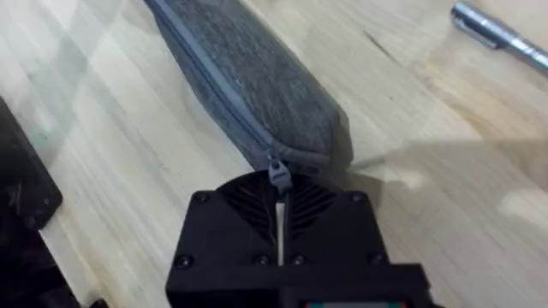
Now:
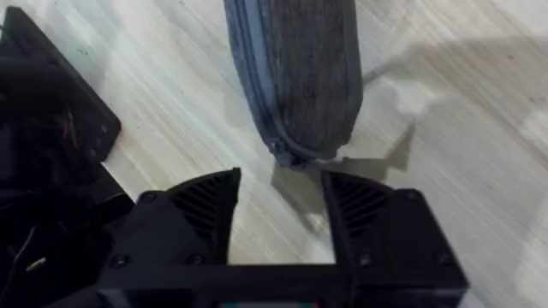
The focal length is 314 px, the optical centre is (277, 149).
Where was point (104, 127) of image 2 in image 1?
[46, 200]
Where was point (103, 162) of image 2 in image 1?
[40, 230]
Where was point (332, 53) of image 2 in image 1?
moved
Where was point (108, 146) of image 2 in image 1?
[47, 216]
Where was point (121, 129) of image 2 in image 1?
[61, 202]
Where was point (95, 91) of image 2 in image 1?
[46, 168]
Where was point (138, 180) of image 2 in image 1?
[67, 250]
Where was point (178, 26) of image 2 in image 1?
[119, 127]
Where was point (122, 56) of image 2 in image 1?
[74, 143]
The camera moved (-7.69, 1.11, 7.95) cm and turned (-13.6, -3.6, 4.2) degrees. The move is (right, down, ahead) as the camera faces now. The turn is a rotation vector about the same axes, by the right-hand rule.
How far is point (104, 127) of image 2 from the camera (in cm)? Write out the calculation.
Match in image 1: (46, 200)
Lens distortion: small
Corrected for the turn = (46, 200) rotated by (13.6, 3.6, -4.2) degrees = (80, 140)
Disparity in x = 80 - 104 = -24 px
Pixels from centre = 80 - 277 = -197 px
Depth = (focal length * move right - pixels from centre * move ahead) / disparity = (314 * (-7.69) - (-197) * 7.95) / (-24) = (-2414.66 - (-1566.15)) / (-24) = -848.51 / (-24) = 35.4 cm
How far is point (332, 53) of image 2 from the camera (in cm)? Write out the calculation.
Match in image 1: it moved, so can't triangulate
Estimated depth ≈ 20.3 cm
